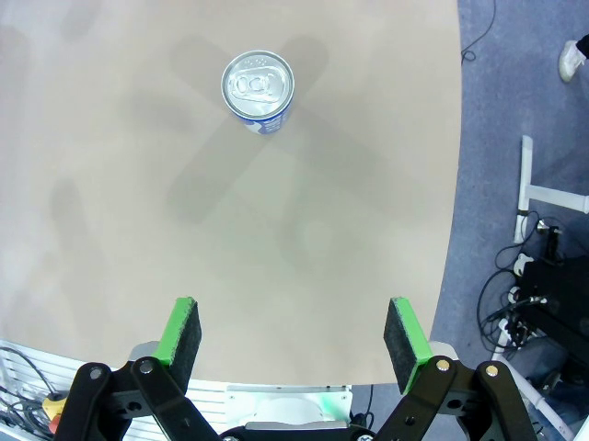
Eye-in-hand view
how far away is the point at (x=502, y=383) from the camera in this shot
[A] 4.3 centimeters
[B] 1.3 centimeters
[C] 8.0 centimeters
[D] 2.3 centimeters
C
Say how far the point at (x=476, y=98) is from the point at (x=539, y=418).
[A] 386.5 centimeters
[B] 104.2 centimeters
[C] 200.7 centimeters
C
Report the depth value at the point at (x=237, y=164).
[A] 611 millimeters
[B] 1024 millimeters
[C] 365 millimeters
C
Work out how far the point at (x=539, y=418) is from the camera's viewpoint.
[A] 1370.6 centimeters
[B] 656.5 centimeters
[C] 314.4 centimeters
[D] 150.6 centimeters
D
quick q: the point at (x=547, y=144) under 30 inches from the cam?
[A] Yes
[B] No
B
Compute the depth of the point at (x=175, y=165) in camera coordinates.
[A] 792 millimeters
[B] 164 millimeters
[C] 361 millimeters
C
